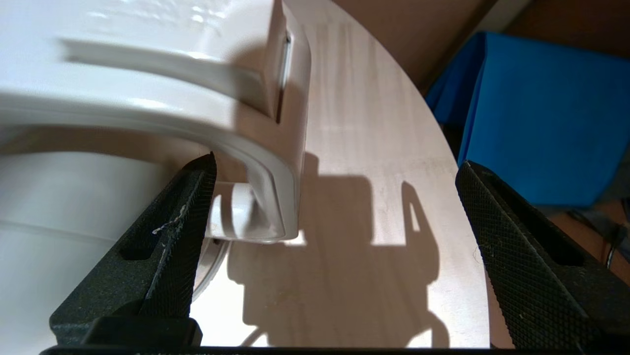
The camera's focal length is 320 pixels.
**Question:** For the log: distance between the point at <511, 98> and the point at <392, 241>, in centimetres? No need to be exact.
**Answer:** 35 centimetres

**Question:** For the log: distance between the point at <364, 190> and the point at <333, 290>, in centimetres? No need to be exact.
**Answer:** 7 centimetres

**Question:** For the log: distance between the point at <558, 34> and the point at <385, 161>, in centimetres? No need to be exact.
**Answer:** 44 centimetres

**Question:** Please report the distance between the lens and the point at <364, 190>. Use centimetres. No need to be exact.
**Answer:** 22 centimetres

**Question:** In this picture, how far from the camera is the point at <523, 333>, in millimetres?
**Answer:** 79 millimetres

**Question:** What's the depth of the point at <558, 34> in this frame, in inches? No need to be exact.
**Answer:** 19 inches

